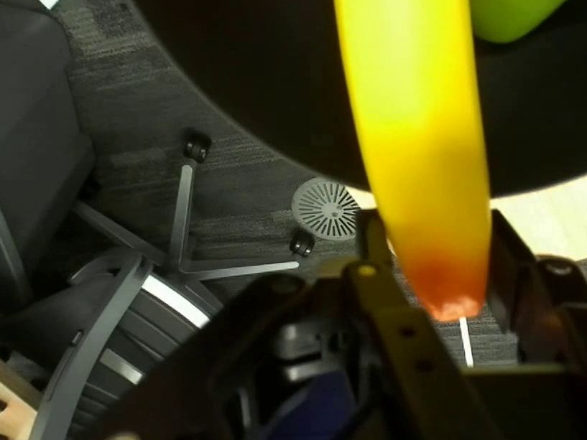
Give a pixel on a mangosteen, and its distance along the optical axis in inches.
This image doesn't seem to have a mangosteen in it.
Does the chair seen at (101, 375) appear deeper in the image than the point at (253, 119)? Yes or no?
Yes
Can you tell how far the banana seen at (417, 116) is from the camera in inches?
It's about 5.3 inches away.
